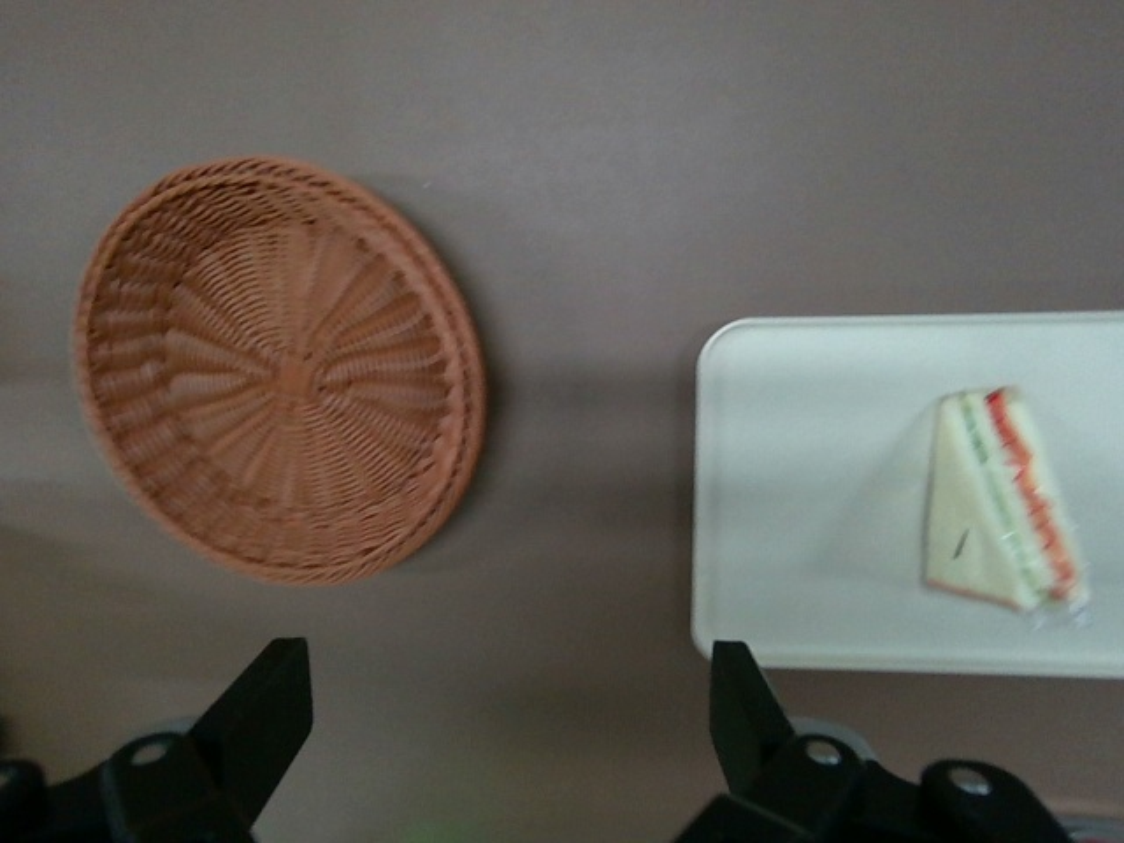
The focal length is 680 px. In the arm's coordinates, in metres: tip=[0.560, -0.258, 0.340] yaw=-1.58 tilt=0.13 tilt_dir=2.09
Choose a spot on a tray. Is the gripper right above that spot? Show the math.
Tray: pixel (814, 443)
Where the gripper would land: (601, 394)
Error right in the image ≈ 0.150 m
Error up in the image ≈ -0.034 m
Image right, in the arm's axes = (cos(yaw), sin(yaw)) = (cos(-1.58), sin(-1.58)) = (-0.009, -1.000)
Image up, in the arm's axes = (-sin(yaw), cos(yaw)) = (1.000, -0.009)
Move = error right × image right + error up × image up = 0.150 × (-0.009, -1.000) + (-0.034) × (1.000, -0.009) = (-0.035, -0.150) m
Goal = tip + move = (0.560, -0.258) + (-0.035, -0.150) = (0.525, -0.408) m
Length of the move = √((-0.035)² + (-0.150)²) = 0.154 m
Lined up (within 0.02 m)? 0.154 ≥ 0.02, so no
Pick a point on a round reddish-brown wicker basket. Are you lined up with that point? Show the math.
Round reddish-brown wicker basket: pixel (278, 352)
Where the gripper would land: (601, 394)
Error right in the image ≈ -0.232 m
Error up in the image ≈ 0.033 m
Image right, in the arm's axes = (cos(yaw), sin(yaw)) = (cos(-1.58), sin(-1.58)) = (-0.009, -1.000)
Image up, in the arm's axes = (-sin(yaw), cos(yaw)) = (1.000, -0.009)
Move = error right × image right + error up × image up = -0.232 × (-0.009, -1.000) + 0.033 × (1.000, -0.009) = (0.035, 0.232) m
Goal = tip + move = (0.560, -0.258) + (0.035, 0.232) = (0.595, -0.026) m
Length of the move = √(0.035² + 0.232²) = 0.235 m
Lined up (within 0.02 m)? 0.235 ≥ 0.02, so no
